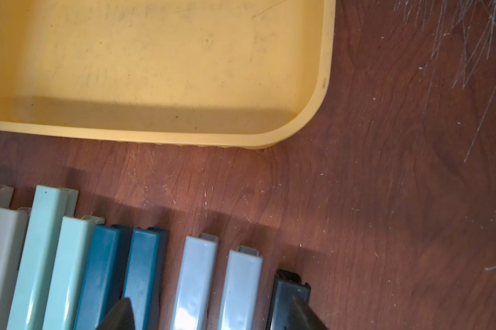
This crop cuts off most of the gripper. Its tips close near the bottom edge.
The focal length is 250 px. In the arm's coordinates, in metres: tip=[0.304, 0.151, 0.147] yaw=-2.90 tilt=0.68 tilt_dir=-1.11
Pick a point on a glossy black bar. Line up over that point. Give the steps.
Glossy black bar: at (278, 329)
Spot straight below the gripper: (238, 269)
Offset right in the picture ≈ 0.029 m
Offset up in the picture ≈ -0.037 m
Picture right, in the arm's axes = (cos(yaw), sin(yaw)) = (cos(-2.90), sin(-2.90)) = (-0.971, -0.239)
Picture up, in the arm's axes = (-sin(yaw), cos(yaw)) = (0.239, -0.971)
Move = offset right · picture right + offset up · picture up = 0.029 · (-0.971, -0.239) + (-0.037) · (0.239, -0.971) = (-0.037, 0.029) m
Goal = tip + move = (0.304, 0.151) + (-0.037, 0.029) = (0.267, 0.180) m
Length of the move = √((-0.037)² + 0.029²) = 0.047 m
Lined up already (within 0.02 m)? 0.047 ≥ 0.02, so no
